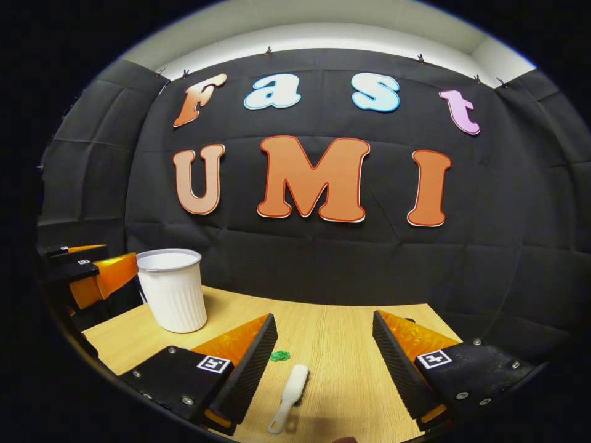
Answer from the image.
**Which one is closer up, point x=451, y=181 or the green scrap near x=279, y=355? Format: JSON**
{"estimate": "green scrap near x=279, y=355"}

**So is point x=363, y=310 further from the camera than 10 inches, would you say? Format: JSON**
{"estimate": true}

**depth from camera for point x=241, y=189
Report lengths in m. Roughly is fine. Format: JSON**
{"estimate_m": 0.66}

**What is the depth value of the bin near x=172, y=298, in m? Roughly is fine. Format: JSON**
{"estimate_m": 0.40}

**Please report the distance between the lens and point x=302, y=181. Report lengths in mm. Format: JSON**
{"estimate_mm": 610}

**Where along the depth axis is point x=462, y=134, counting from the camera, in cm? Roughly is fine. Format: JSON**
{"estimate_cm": 46}

